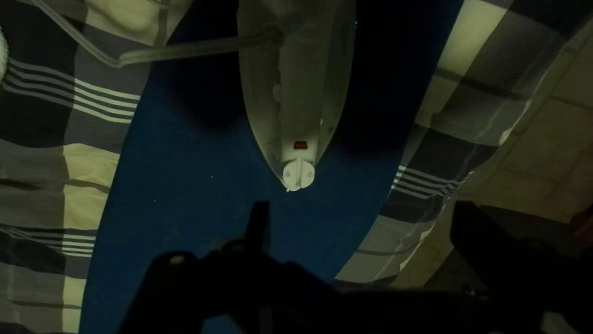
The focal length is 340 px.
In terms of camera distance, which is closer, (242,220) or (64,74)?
(64,74)

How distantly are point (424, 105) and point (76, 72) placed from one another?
1.308ft

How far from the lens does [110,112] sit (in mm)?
396

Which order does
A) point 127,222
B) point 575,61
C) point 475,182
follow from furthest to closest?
point 475,182 → point 575,61 → point 127,222

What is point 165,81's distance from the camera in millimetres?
381

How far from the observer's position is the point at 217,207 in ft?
1.543

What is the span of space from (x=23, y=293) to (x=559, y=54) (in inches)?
33.35

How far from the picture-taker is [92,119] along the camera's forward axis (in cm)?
40.1

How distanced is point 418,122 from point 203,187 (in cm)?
28.9

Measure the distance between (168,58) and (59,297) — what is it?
463 millimetres

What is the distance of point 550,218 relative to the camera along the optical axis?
1.472 m

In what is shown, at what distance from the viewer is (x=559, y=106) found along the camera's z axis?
1172 millimetres

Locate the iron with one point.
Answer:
(301, 93)

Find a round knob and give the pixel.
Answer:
[291, 174]

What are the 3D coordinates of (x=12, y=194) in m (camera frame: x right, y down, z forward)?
(-0.373, 0.032, 0.443)

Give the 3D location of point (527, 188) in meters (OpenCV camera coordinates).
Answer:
(0.925, 0.075, 1.373)

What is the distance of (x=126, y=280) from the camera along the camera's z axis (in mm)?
547

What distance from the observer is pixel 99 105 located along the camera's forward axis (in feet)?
1.286

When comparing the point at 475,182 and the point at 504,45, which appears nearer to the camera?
the point at 504,45
